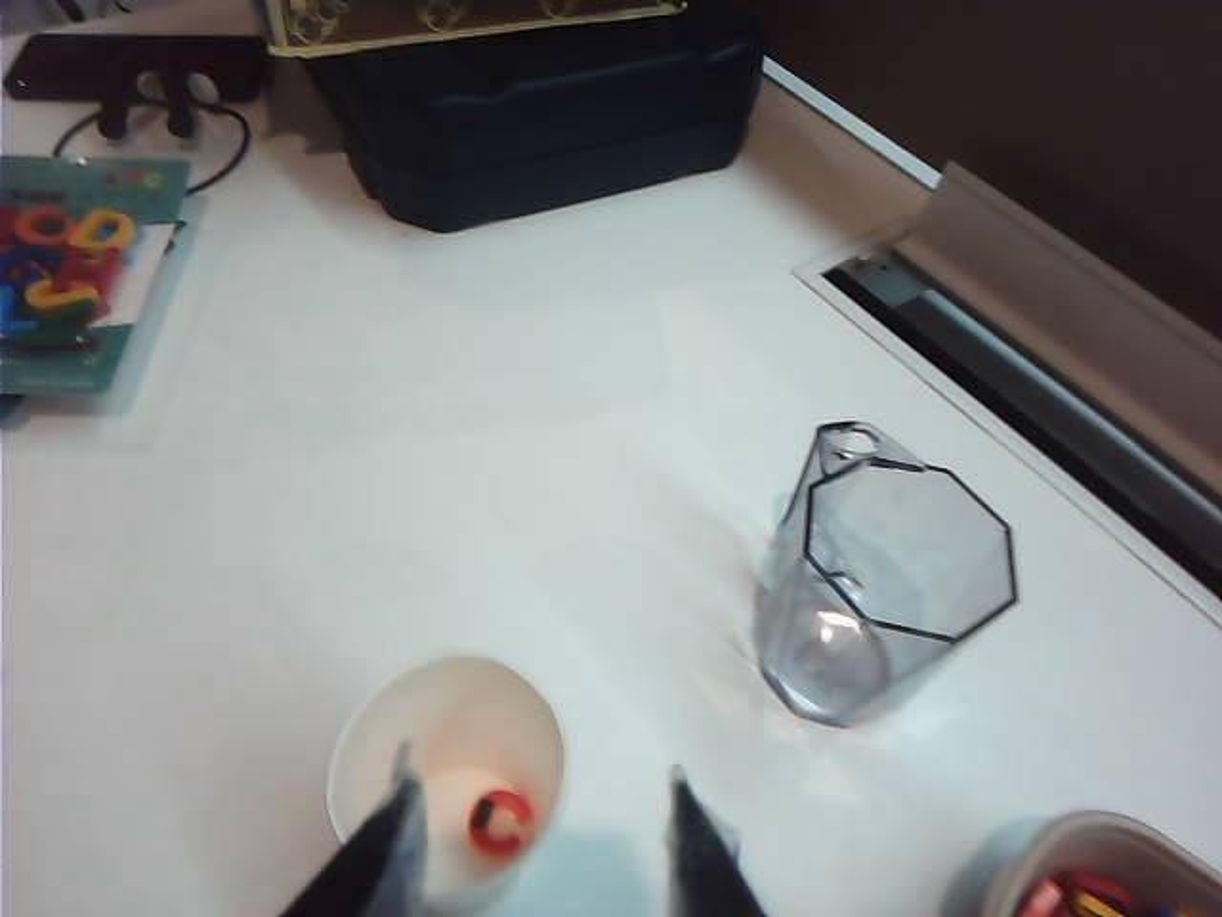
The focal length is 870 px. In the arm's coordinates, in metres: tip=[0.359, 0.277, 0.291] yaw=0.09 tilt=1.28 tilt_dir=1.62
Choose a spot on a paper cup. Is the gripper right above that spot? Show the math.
Paper cup: at (482, 730)
Spot straight below the gripper: below the image
Gap right in the image: about -0.017 m
Gap up in the image: about 0.100 m
Image right, in the arm's axes = (cos(yaw), sin(yaw)) = (cos(0.09), sin(0.09)) = (0.996, 0.090)
Image up, in the arm's axes = (-sin(yaw), cos(yaw)) = (-0.090, 0.996)
Move = gap right * image right + gap up * image up = -0.017 * (0.996, 0.090) + 0.100 * (-0.090, 0.996) = (-0.026, 0.098) m
New position = tip + move = (0.359, 0.277) + (-0.026, 0.098) = (0.333, 0.375) m
Distance to move = sqrt((-0.026)^2 + 0.098^2) = 0.101 m
Lined up (within 0.02 m)? 0.101 >= 0.02, so no
